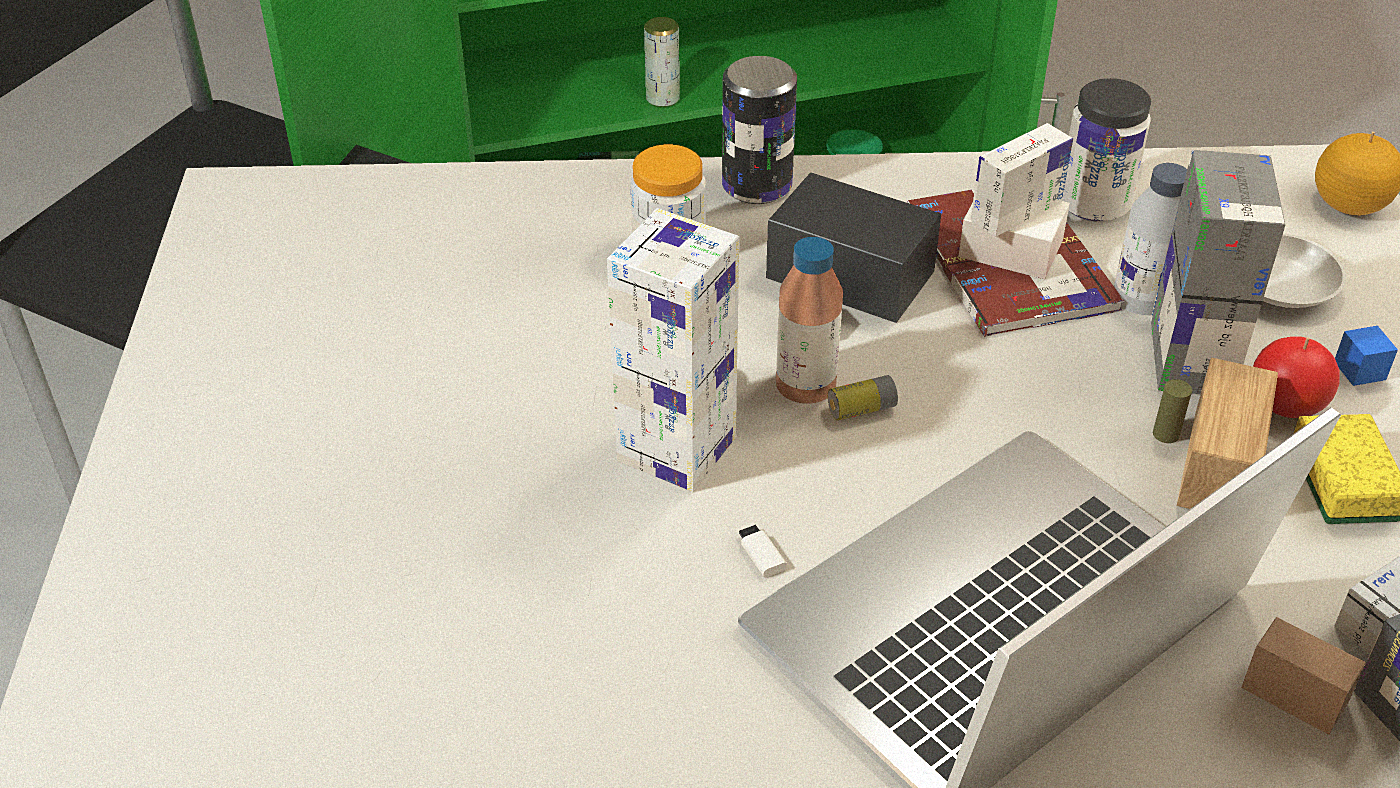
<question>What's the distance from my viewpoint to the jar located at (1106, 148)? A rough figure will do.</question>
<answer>1.4 m</answer>
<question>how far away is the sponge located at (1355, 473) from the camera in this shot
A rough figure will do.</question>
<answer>1.2 m</answer>
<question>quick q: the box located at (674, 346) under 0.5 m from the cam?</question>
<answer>no</answer>
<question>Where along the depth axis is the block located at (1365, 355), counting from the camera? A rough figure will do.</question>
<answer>1.3 m</answer>
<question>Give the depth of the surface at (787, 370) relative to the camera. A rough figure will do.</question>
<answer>1.3 m</answer>
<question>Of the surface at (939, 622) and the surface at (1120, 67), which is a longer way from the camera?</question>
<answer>the surface at (1120, 67)</answer>
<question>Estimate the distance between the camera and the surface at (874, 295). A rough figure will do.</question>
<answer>1.4 m</answer>
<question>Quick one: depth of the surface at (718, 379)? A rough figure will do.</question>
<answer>1.2 m</answer>
